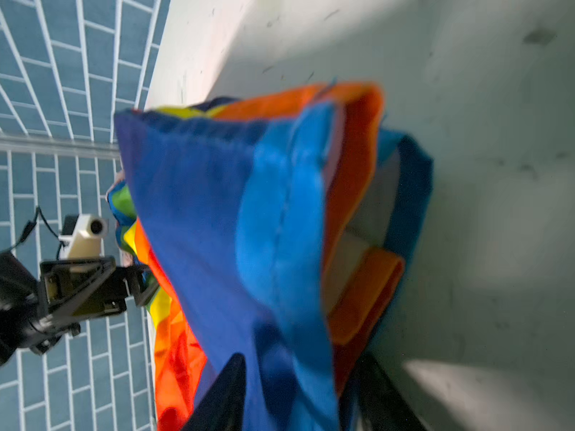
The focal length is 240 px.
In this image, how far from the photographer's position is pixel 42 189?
0.640 meters

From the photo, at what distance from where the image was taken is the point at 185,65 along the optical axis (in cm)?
29.7

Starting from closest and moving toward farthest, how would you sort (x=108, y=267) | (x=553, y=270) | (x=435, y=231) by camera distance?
(x=553, y=270)
(x=435, y=231)
(x=108, y=267)

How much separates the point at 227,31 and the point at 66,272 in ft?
0.991

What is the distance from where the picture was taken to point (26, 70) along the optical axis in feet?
1.423

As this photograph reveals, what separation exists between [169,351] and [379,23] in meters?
0.319

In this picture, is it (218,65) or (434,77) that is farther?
(218,65)

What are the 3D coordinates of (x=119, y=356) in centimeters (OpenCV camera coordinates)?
(-47.1, 37.0, 68.6)

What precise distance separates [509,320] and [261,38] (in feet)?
0.564

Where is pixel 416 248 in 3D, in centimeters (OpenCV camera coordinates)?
(4.4, 1.1, 8.0)

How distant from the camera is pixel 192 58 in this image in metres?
0.272

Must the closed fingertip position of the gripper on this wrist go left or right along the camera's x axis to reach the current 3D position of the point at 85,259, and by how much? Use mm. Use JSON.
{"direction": "left", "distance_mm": 247}

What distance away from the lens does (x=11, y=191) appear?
614mm

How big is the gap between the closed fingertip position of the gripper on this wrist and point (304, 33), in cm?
13.6

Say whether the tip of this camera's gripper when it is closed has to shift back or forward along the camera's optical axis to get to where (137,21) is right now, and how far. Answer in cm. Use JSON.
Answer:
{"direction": "forward", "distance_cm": 30.5}

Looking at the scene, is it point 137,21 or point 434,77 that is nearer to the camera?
point 434,77

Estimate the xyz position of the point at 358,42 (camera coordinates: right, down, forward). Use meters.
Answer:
(0.027, -0.061, 0.093)

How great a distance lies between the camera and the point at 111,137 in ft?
2.295

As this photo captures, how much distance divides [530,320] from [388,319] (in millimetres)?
41

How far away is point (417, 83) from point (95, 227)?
42.3cm

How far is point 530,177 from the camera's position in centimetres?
5.6

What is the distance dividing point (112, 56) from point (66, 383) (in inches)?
28.60

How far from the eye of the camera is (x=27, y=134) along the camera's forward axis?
60.8 centimetres

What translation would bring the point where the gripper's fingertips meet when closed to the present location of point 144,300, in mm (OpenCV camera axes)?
(-224, 71, 289)

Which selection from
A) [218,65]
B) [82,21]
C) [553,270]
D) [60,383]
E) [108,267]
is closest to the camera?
[553,270]

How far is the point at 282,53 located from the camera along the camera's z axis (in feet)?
0.436

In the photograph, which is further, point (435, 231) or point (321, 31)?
point (321, 31)
